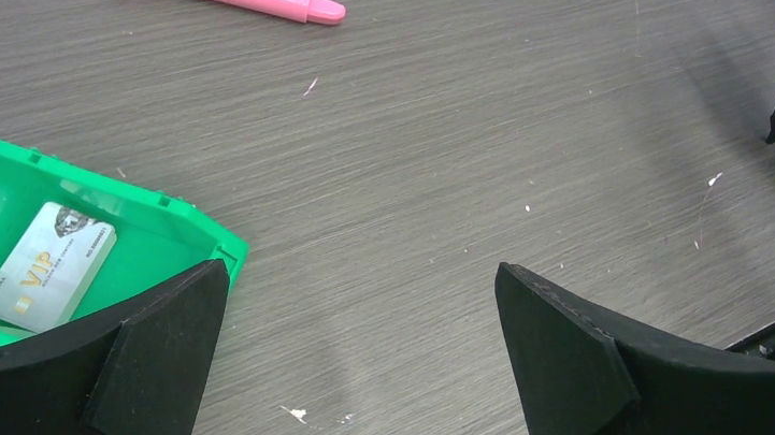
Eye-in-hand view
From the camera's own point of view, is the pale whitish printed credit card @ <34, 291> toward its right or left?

left

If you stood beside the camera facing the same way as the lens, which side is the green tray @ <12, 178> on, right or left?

left

